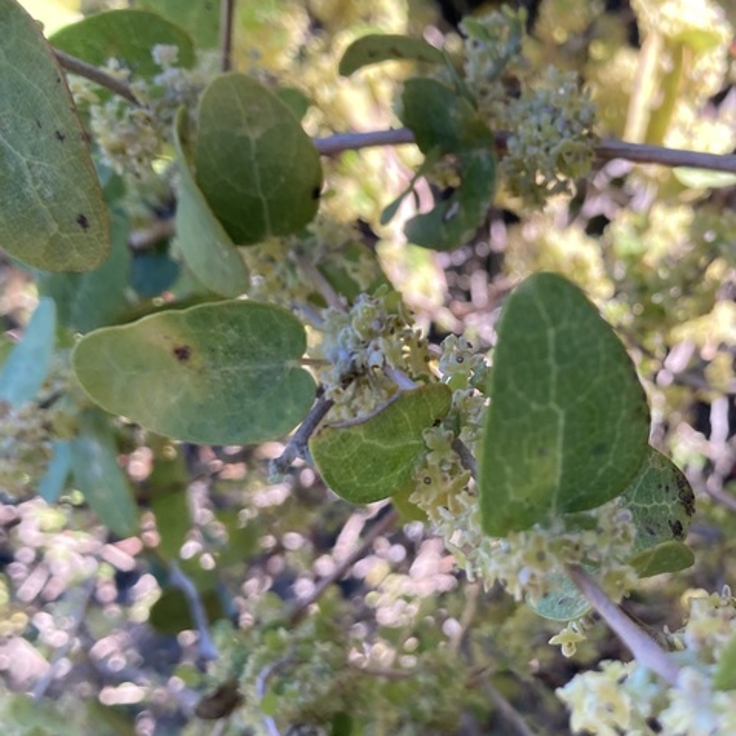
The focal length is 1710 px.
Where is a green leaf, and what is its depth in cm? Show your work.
Pixel: (558, 410)
Edge pixels: (545, 521), (567, 281)
Size in the image = √((567 − 545)² + (521 − 281)²) = 241 px
Real size ≈ 3.1 cm
Distance from the camera = focal length × real size / size in the image = 1710 × 3.1 / 241 = 22.0 cm
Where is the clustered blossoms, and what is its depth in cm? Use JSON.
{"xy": [696, 715], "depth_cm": 19.0}
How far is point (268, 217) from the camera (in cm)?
31.7
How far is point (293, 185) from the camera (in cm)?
31.5
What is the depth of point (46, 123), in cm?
27.2
